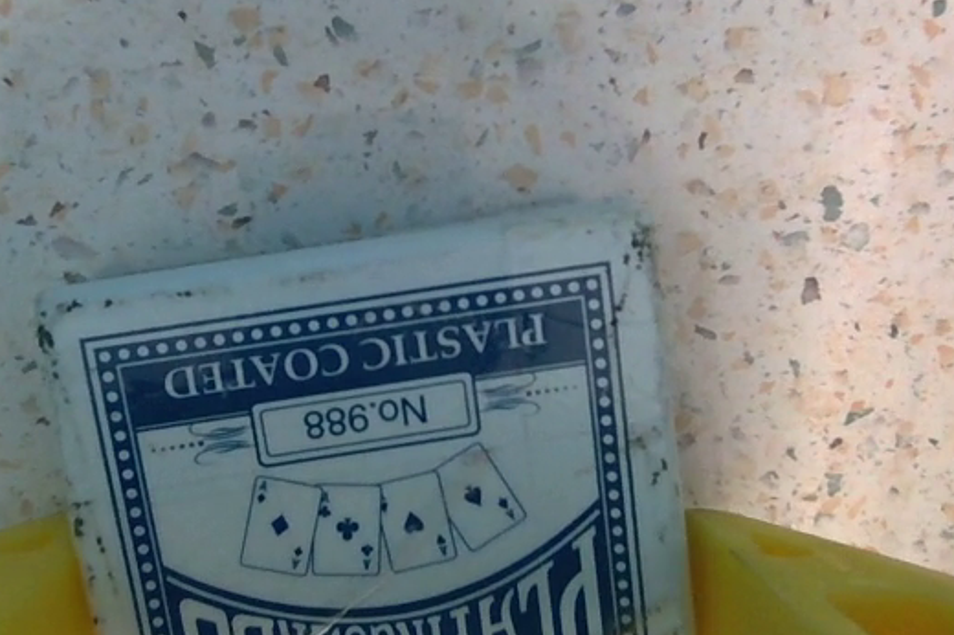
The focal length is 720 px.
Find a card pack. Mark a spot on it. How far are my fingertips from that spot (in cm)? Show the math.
Where the fingertips would meet: at (400, 544), depth ≈ 9.3 cm
Card pack: at (375, 450), depth ≈ 7.7 cm
Ahead = object depth - fingertip depth = 7.7 - 9.3 = -1.6 cm
Right of the fingertips ≈ -0.3 cm
Down from the fingertips ≈ -1.6 cm
Total distance = √(ahead² + right² + down²) = √((-1.6)² + (-0.3)² + (-1.6)²) = 2.3 cm
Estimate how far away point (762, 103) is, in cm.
9.2
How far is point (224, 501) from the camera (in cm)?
7.7
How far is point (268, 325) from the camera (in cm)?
7.6
